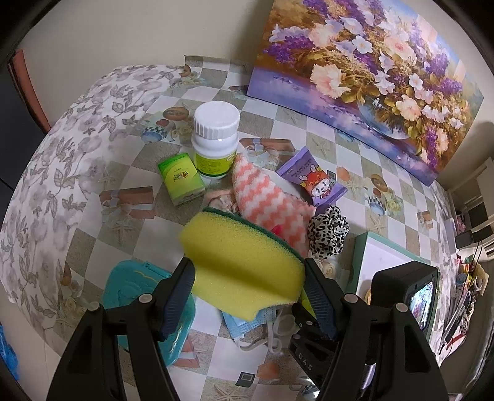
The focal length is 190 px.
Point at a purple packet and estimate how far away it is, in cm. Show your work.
Position in the image: (301, 170)
Edge pixels: (290, 158), (327, 201)
Size in the image = sqrt((327 - 290)**2 + (201 - 158)**2) = 57 px
Physical size ~ 8.5 cm
Distance = focal length * physical size / size in the image = 190 * 8.5 / 57 = 28.3 cm
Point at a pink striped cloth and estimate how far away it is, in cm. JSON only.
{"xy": [263, 204], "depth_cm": 21.4}
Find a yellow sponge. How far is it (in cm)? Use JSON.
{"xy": [247, 270], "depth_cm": 10.3}
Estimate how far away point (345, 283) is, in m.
0.235
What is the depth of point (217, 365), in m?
0.174
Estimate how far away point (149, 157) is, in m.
0.261
